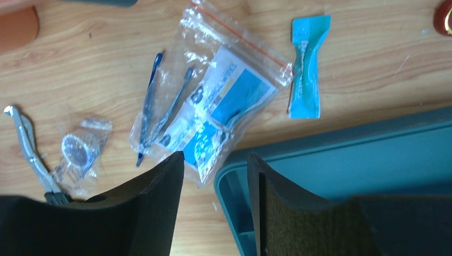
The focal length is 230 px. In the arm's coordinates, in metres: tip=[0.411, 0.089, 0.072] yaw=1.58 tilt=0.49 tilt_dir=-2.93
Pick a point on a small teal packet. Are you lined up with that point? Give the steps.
Small teal packet: pixel (311, 26)
Where the gripper would land: (221, 133)
Gap right in the picture ≈ 0.061 m
Gap up in the picture ≈ 0.078 m
Picture right, in the arm's axes = (cos(yaw), sin(yaw)) = (cos(1.58), sin(1.58)) = (-0.009, 1.000)
Picture up, in the arm's axes = (-sin(yaw), cos(yaw)) = (-1.000, -0.009)
Move = gap right * picture right + gap up * picture up = 0.061 * (-0.009, 1.000) + 0.078 * (-1.000, -0.009) = (-0.079, 0.060) m
Target = tip + move = (0.411, 0.089) + (-0.079, 0.060) = (0.332, 0.149) m
Length of the move = sqrt((-0.079)^2 + 0.060^2) = 0.099 m
Lined up (within 0.02 m)? 0.099 >= 0.02, so no
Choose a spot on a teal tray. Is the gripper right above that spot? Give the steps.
Teal tray: pixel (385, 157)
Where the gripper would land: (221, 133)
Gap right in the picture ≈ 0.137 m
Gap up in the picture ≈ -0.020 m
Picture right, in the arm's axes = (cos(yaw), sin(yaw)) = (cos(1.58), sin(1.58)) = (-0.009, 1.000)
Picture up, in the arm's axes = (-sin(yaw), cos(yaw)) = (-1.000, -0.009)
Move = gap right * picture right + gap up * picture up = 0.137 * (-0.009, 1.000) + (-0.020) * (-1.000, -0.009) = (0.019, 0.137) m
Target = tip + move = (0.411, 0.089) + (0.019, 0.137) = (0.430, 0.226) m
Length of the move = sqrt(0.019^2 + 0.137^2) = 0.138 m
Lined up (within 0.02 m)? 0.138 >= 0.02, so no
